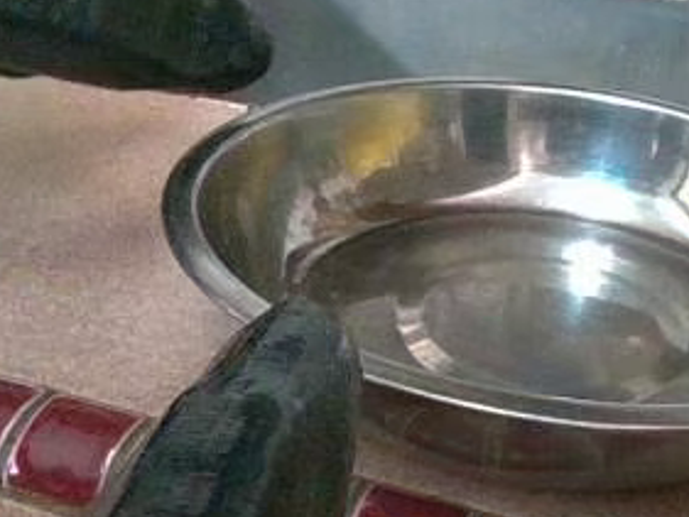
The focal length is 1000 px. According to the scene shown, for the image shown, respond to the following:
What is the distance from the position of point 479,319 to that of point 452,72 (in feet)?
1.396

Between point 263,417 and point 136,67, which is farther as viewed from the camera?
point 136,67

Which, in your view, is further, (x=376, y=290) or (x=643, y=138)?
(x=643, y=138)

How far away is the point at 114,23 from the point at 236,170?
3.5 centimetres

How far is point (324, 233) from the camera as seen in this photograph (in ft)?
0.733

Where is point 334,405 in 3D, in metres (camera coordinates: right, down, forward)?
(-0.001, 0.013, 0.090)

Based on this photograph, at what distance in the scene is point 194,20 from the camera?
199mm

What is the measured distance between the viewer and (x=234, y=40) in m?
0.206

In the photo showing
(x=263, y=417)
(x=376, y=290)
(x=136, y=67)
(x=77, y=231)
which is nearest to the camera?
(x=263, y=417)

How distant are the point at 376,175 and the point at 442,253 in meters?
0.025

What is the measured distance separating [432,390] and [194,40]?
9.7 centimetres

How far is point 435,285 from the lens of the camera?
227mm

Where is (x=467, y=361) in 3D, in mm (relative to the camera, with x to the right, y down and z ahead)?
(26, 22, 205)

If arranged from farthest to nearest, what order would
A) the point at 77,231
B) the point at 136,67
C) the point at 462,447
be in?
1. the point at 77,231
2. the point at 136,67
3. the point at 462,447

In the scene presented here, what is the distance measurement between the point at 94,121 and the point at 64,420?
140 millimetres

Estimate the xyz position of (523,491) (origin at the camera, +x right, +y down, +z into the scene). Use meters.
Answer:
(0.030, 0.039, 0.160)

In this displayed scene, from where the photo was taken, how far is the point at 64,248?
0.235m

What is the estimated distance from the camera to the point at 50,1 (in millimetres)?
185

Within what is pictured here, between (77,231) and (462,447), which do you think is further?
(77,231)

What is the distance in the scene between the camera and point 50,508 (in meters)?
0.174

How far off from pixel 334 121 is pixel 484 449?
0.113m

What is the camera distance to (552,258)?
233 mm

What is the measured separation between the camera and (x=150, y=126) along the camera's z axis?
30.0 centimetres
